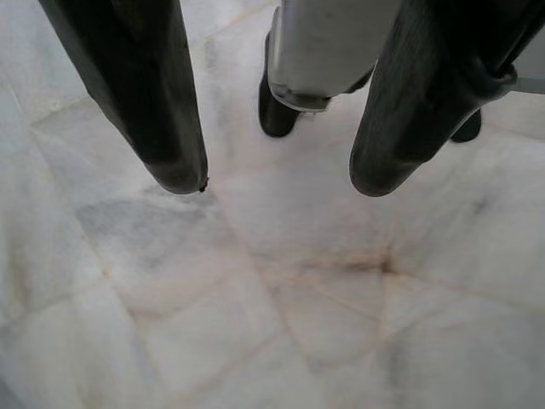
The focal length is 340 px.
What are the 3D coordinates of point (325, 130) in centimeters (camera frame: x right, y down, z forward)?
(9.5, -14.7, 61.2)

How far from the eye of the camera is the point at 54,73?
617 mm

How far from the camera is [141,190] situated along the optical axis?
24.60 inches

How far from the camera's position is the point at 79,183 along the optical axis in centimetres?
62.6

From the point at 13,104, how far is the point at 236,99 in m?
0.413

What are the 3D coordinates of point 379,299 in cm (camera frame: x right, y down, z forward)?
(19.5, 16.0, 62.3)

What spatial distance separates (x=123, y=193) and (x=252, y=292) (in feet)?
0.988

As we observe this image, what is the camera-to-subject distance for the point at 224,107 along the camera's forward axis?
61.3cm

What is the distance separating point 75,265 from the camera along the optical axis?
633mm

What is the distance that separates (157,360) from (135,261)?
0.625ft

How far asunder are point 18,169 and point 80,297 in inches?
10.43

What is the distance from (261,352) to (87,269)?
361 millimetres

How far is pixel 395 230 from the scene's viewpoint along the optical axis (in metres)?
0.619

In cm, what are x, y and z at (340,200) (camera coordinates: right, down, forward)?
(12.2, -2.2, 61.8)

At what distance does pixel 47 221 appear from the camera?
630 mm

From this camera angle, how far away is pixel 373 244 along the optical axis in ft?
2.035

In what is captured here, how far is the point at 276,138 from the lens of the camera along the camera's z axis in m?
0.614

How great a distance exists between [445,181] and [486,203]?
0.281 ft
